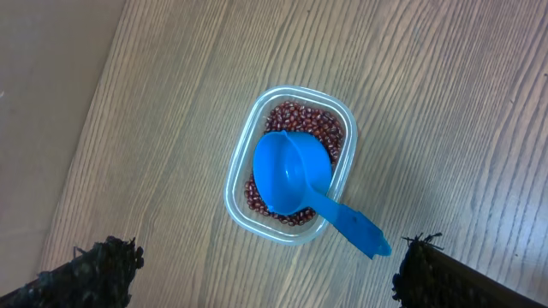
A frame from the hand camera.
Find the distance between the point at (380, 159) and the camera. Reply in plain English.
The camera sees the point at (380, 159) at a depth of 33.6 cm.

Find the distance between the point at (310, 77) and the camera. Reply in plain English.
The camera sees the point at (310, 77) at a depth of 35.9 cm.

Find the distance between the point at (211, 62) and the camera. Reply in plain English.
The camera sees the point at (211, 62) at a depth of 39.0 cm.

